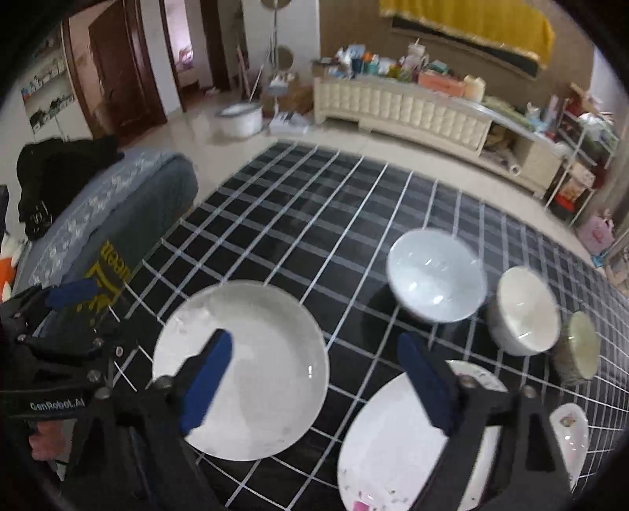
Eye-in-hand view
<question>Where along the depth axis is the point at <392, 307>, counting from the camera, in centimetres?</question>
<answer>26.4</answer>
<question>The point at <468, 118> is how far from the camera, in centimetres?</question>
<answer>100.9</answer>
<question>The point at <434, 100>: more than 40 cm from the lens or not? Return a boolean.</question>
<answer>true</answer>
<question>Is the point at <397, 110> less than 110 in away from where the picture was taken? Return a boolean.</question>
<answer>true</answer>
